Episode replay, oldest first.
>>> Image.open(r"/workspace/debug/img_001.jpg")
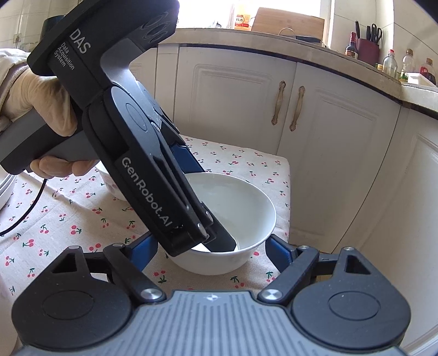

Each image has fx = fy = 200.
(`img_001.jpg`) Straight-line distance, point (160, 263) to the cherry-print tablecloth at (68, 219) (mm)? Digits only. 131
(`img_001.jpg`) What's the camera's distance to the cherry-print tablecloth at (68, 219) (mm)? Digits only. 197
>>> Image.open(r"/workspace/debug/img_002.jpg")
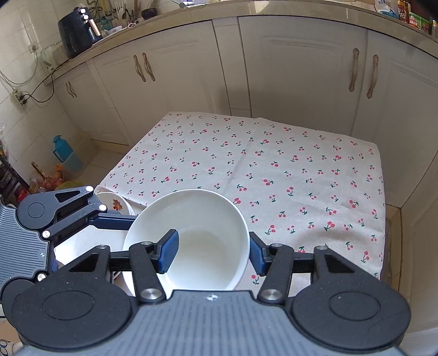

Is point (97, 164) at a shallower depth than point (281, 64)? No
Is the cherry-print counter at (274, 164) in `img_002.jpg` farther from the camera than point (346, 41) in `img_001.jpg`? No
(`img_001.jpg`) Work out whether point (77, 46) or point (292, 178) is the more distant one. point (292, 178)
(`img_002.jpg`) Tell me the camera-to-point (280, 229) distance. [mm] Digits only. 274
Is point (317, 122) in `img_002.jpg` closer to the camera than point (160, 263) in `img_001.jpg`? No
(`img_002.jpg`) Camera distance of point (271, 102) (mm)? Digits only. 641
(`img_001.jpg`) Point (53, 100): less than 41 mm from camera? No
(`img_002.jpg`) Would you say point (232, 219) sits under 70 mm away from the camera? No
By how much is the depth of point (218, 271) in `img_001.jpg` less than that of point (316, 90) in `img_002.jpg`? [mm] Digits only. 381
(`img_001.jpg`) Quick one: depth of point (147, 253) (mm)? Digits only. 110
